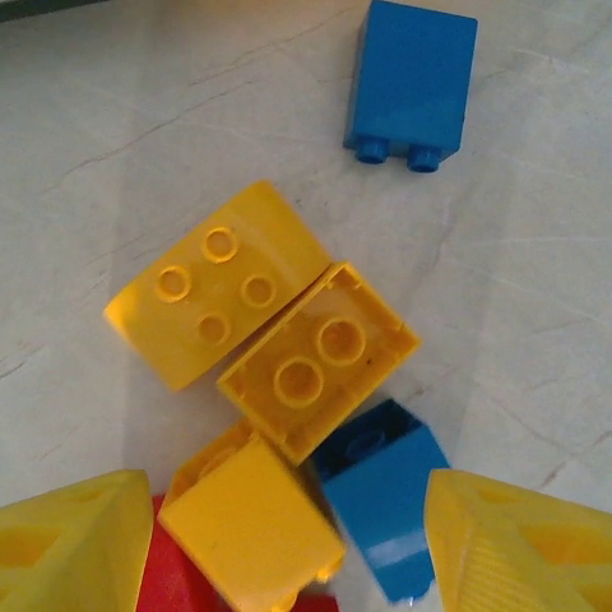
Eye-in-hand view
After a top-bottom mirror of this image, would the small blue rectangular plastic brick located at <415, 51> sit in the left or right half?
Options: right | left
right
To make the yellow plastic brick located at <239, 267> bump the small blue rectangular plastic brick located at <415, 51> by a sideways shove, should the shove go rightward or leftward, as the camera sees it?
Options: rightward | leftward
rightward
